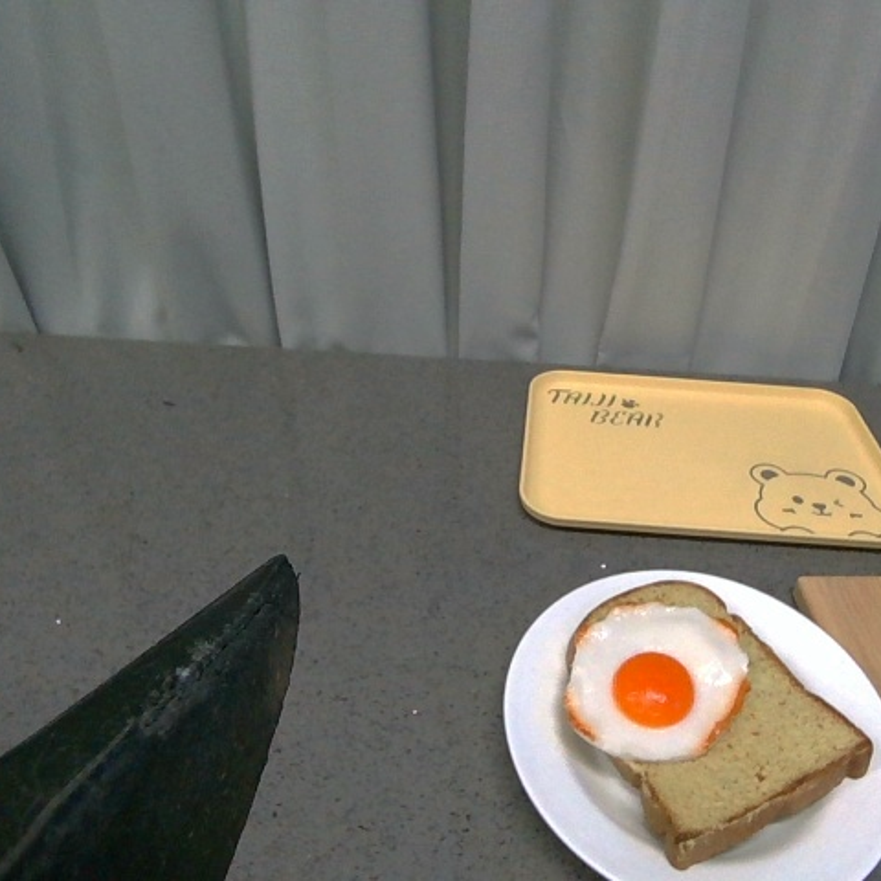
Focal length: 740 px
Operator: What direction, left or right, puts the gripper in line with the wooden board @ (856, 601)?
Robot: Right.
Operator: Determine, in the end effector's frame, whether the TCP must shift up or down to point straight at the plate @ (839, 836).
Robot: In gripper coordinates, pointing straight at the plate @ (839, 836) requires the gripper to move down.
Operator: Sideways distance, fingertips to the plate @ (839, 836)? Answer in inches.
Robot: Probably 5.2 in right.
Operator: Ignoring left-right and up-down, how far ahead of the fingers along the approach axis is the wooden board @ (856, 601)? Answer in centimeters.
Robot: Roughly 28.7 cm ahead of the tips.
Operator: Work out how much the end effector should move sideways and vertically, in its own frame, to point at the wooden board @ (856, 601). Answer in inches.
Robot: The gripper should go 8.0 in right and 10.2 in down.
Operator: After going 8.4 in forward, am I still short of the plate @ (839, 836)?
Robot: no
